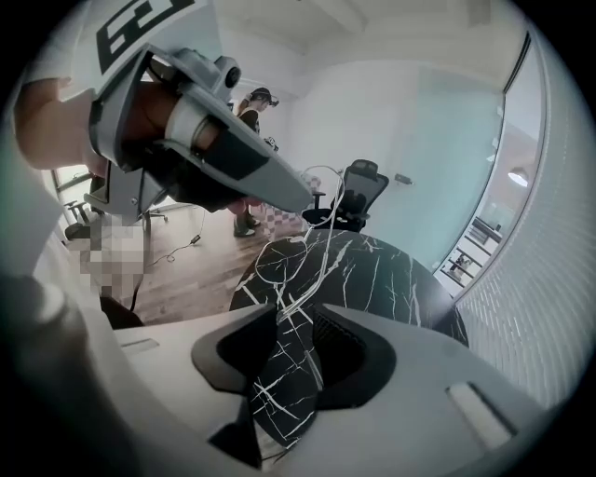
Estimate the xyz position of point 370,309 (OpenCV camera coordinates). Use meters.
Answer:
(0.211, 0.211, 0.346)

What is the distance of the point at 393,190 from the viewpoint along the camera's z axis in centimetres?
139.8

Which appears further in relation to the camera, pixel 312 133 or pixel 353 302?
pixel 312 133

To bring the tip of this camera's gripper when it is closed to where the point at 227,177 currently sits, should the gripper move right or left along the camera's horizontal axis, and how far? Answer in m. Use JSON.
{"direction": "left", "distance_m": 0.031}

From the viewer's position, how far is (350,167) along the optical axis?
1.464 meters

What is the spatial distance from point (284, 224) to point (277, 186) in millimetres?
1623

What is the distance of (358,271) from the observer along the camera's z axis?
1.539ft

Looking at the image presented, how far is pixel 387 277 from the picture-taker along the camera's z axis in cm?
45.8

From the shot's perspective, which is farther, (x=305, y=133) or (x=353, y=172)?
(x=305, y=133)

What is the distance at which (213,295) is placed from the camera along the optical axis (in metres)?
1.049

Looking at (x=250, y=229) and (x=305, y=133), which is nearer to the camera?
(x=250, y=229)

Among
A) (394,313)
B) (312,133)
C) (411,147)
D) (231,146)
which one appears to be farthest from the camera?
(312,133)

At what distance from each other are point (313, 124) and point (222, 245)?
233.2 cm

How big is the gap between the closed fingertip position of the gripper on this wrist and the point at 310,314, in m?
0.267

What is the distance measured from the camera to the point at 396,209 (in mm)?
1429

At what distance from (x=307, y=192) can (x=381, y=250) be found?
646 mm

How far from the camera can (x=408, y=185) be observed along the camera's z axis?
1.256m

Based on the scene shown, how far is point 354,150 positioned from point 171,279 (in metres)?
2.581

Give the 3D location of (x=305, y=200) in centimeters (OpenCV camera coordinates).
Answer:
(0.7, -2.5, 9.9)

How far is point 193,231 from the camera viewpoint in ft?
5.664

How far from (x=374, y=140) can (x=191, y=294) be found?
8.298ft

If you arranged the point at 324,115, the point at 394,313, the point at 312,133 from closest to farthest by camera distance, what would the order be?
the point at 394,313
the point at 324,115
the point at 312,133

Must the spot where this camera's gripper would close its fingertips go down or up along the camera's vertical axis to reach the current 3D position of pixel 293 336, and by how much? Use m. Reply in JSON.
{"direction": "down", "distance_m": 0.173}

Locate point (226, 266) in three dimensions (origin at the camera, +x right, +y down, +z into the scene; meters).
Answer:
(-0.708, 0.318, 1.334)

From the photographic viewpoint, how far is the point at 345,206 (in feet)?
5.097

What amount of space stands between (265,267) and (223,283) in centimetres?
98.2

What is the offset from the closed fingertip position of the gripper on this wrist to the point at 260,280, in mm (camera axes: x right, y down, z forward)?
(-97, 78, 285)
